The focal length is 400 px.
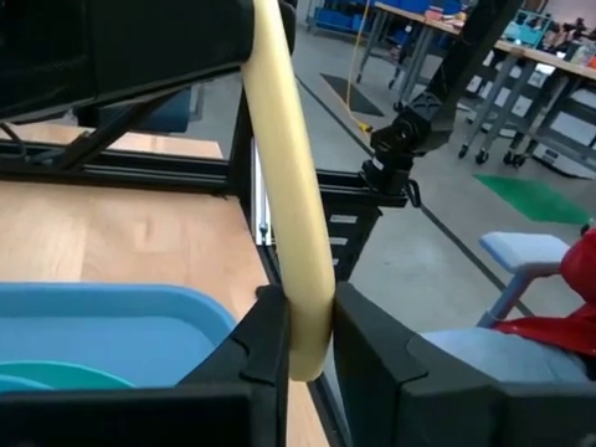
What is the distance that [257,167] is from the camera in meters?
0.504

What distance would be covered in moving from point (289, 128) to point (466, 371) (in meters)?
0.060

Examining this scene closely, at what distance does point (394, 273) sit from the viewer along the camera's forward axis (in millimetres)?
2095

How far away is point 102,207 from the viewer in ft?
1.496

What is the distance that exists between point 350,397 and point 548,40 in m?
4.557

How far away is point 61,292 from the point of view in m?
0.313

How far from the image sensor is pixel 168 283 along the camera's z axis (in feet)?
1.266

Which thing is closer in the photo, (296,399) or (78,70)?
(78,70)

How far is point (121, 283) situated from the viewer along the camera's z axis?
34.0 cm

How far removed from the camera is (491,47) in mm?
526

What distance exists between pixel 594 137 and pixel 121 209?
14.128 feet

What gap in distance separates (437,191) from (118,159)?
294.3cm

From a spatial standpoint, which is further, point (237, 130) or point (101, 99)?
point (237, 130)

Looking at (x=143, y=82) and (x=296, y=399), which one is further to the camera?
(x=296, y=399)

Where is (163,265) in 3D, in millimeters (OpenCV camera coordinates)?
(-140, 43, 406)

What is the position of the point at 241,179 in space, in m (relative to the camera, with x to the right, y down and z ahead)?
(-0.078, -0.060, 0.543)

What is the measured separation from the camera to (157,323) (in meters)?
0.341
